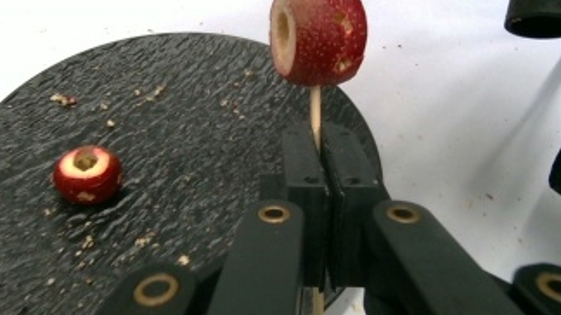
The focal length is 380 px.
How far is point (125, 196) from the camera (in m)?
0.187
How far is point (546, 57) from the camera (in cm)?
33.1
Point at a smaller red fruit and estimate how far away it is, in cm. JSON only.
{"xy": [87, 172], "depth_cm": 17.2}
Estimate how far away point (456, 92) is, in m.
0.287
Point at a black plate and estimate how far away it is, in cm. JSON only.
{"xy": [189, 92], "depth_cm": 24.1}
